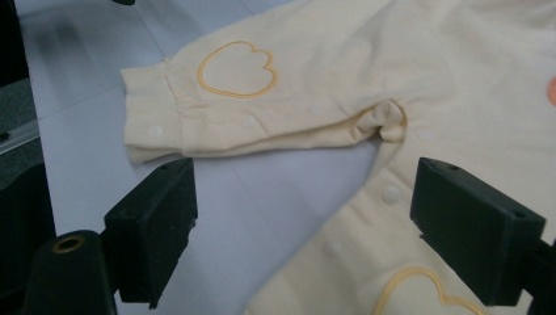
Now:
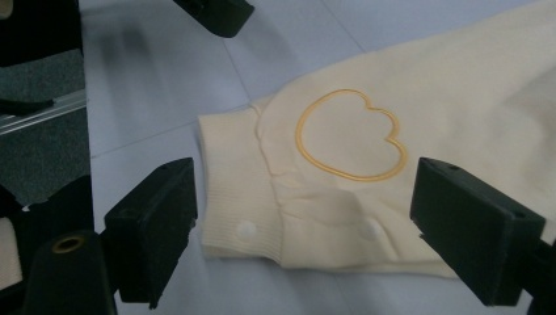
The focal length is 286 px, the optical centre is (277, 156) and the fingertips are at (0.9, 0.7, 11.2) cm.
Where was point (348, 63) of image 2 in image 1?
[238, 24]
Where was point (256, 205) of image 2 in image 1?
[163, 117]
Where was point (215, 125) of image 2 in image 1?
[134, 74]
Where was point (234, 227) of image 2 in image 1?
[146, 130]
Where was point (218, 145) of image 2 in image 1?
[136, 86]
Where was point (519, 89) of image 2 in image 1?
[362, 26]
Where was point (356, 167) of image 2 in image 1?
[241, 88]
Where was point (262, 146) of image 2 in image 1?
[169, 82]
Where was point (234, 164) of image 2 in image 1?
[148, 96]
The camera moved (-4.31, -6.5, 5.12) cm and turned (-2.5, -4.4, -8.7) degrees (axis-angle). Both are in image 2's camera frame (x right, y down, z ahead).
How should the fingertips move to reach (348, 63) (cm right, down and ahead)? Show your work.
Same point in image 1: (238, 24)
Lens distortion: small
Corrected for the turn = (238, 24) rotated by (2.5, 4.4, 8.7) degrees = (281, 6)
Disparity in x = 281 - 348 = -67 px
Pixels from centre = 281 - 277 = 4 px
Depth = (focal length * move right - pixels from centre * move ahead) / disparity = (286 * (-4.31) - 4 * 5.12) / (-67) = (-1232.66 - 20.48) / (-67) = -1253.14 / (-67) = 18.7 cm
Right of the camera = (x - centre x) * depth / focal length = (348 - 277) * 18.7 / 286 = 4.6 cm
Down from the camera = (y - centre y) * depth / focal length = (63 - 156) * 18.7 / 286 = -6.1 cm
Offset = (right, down, depth) - fingertips = (4.6, -6.1, 18.7) - (0.9, 0.7, 11.2) = (3.7, -6.8, 7.5) cm
Is that point where the fingertips would close? no
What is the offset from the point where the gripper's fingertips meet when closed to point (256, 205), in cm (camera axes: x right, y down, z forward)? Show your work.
Same point in image 1: (163, 117)
Lens distortion: small
Corrected for the turn = (163, 117) rotated by (2.5, 4.4, 8.7) degrees = (195, 91)
Disparity in y = 91 - 205 = -114 px
Pixels from centre = 91 - 156 = -65 px
Depth = (focal length * move down - pixels from centre * move ahead) / disparity = (286 * (-6.5) - (-65) * 5.12) / (-114) = (-1859 - (-332.8)) / (-114) = -1526.2 / (-114) = 13.4 cm
Right of the camera = (x - centre x) * depth / focal length = (256 - 277) * 13.4 / 286 = -1.0 cm
Down from the camera = (y - centre y) * depth / focal length = (205 - 156) * 13.4 / 286 = 2.3 cm
Offset = (right, down, depth) - fingertips = (-1.0, 2.3, 13.4) - (0.9, 0.7, 11.2) = (-1.9, 1.6, 2.2) cm
Is that point where the fingertips would close? no
